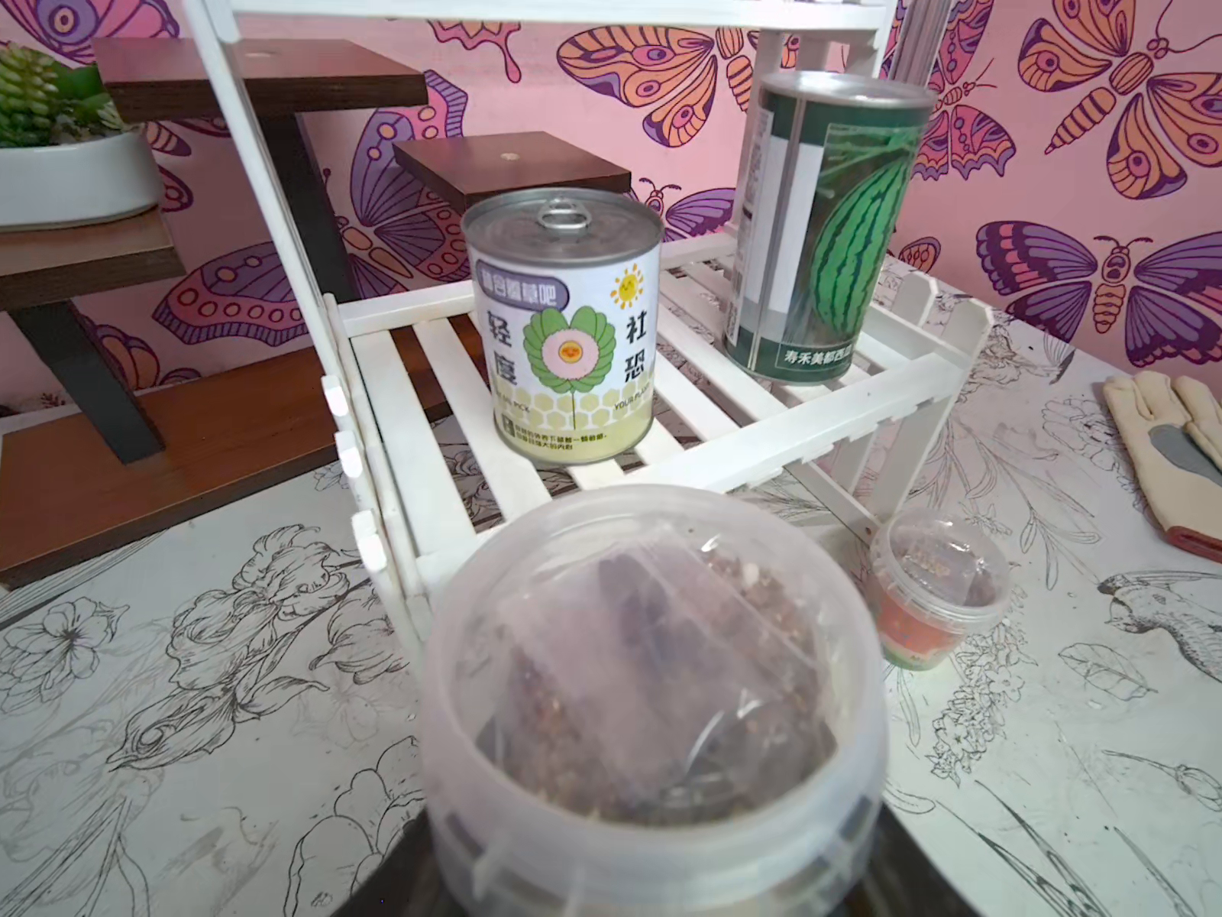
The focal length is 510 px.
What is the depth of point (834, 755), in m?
0.067
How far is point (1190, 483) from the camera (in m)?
0.417
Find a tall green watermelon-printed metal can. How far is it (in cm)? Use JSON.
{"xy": [839, 125], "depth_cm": 19.8}
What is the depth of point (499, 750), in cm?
7.0
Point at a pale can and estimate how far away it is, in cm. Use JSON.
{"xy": [564, 246], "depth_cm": 17.7}
